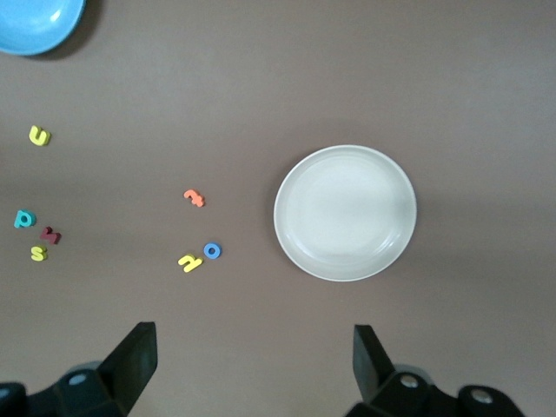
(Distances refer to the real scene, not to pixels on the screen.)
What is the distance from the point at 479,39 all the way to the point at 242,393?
652mm

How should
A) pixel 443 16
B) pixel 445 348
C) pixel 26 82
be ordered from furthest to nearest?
pixel 445 348, pixel 26 82, pixel 443 16

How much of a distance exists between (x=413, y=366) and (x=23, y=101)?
28.91 inches

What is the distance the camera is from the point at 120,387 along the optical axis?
11.6cm

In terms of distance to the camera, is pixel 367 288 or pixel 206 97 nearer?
pixel 206 97

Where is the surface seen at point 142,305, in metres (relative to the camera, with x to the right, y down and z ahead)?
(-0.230, 0.160, 0.561)

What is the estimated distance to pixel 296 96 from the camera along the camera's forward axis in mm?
462

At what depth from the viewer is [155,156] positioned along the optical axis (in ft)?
1.633

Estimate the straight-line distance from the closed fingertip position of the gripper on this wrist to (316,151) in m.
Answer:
0.322

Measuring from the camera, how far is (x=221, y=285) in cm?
54.1

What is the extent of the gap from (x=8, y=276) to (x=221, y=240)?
0.377 meters

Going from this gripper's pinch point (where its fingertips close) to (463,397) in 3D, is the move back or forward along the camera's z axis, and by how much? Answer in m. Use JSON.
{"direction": "back", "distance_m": 0.068}

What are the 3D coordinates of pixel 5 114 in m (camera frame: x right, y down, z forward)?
(-0.410, -0.143, 0.497)

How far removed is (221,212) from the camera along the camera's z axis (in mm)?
511

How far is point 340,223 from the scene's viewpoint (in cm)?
49.8

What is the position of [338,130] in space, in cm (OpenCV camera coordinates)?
(8.1, -11.0, 46.9)

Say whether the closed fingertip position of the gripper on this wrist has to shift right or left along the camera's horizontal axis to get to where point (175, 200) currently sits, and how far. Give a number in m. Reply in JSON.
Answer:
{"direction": "left", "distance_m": 0.149}

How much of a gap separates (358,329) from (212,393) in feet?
1.822

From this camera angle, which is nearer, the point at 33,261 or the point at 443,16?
the point at 443,16

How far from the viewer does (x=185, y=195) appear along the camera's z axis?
1.646 ft

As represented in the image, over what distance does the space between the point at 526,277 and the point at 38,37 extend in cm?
77.9

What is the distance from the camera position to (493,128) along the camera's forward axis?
1.487ft

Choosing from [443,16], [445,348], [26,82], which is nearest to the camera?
[443,16]

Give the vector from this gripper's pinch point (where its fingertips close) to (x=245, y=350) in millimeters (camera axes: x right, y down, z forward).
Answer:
(-48, 179, 404)

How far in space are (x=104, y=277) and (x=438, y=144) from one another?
556mm

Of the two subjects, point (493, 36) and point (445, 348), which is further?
point (445, 348)

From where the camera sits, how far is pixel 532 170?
46.3 centimetres
